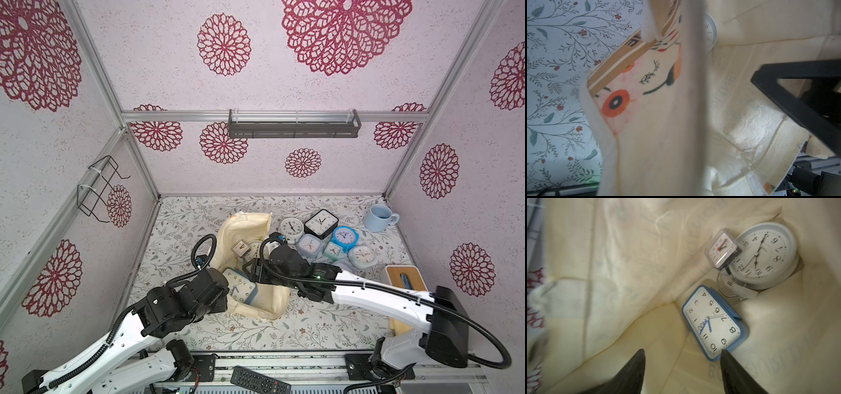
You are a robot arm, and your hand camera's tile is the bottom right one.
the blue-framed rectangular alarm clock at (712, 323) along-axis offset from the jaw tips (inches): 5
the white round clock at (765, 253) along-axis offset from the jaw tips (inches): 6
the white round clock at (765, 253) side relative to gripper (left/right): right
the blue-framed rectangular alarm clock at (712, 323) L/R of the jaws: right
